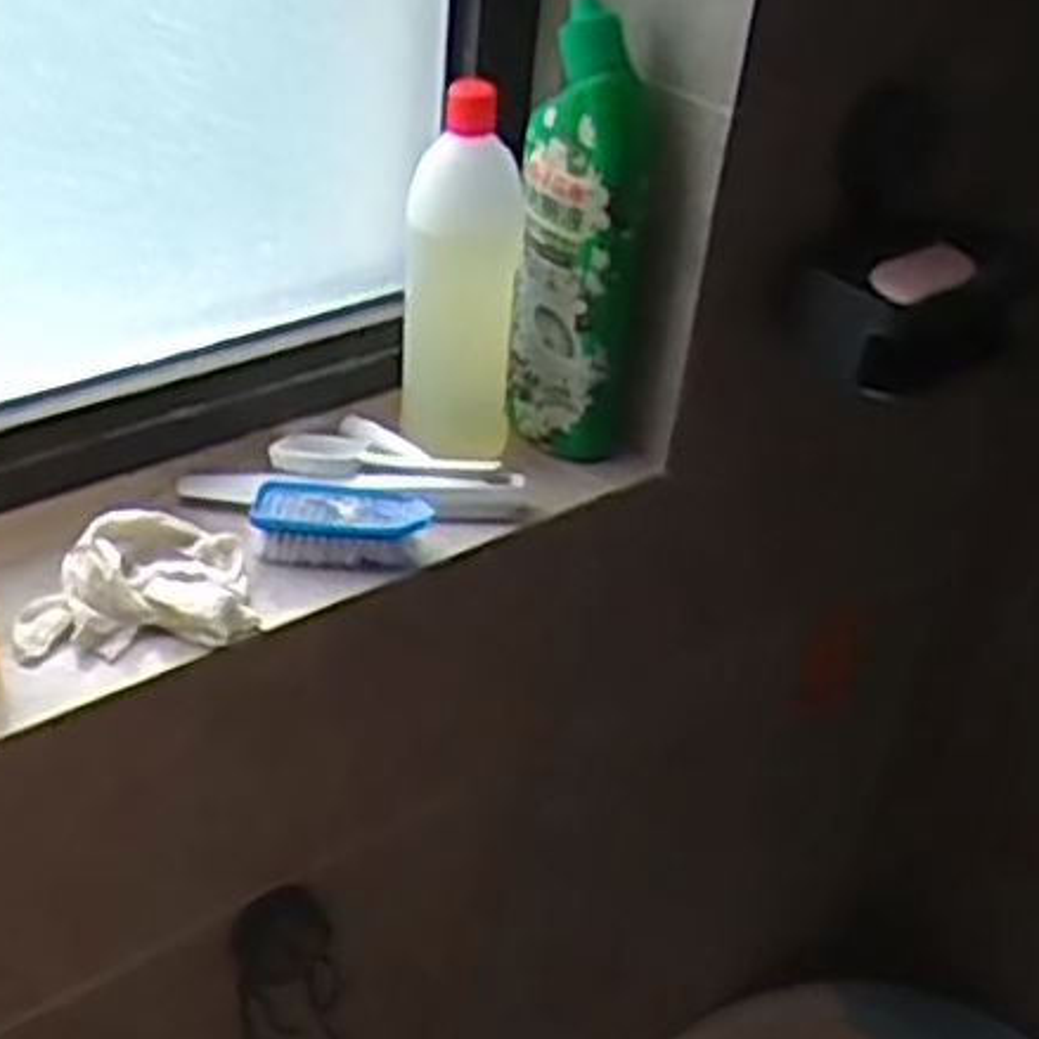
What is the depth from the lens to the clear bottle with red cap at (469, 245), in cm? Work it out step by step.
Edges: (467, 77), (457, 458)
Physical span across the line of sight ≈ 21.2 cm
Apparent span = sqrt((467 - 457)^2 + (458 - 77)^2) = 381 px
Focal length ≈ 1350 px
Depth = focal length * physical span / apparent span = 1350 * 21.2 / 381 = 75.1 cm
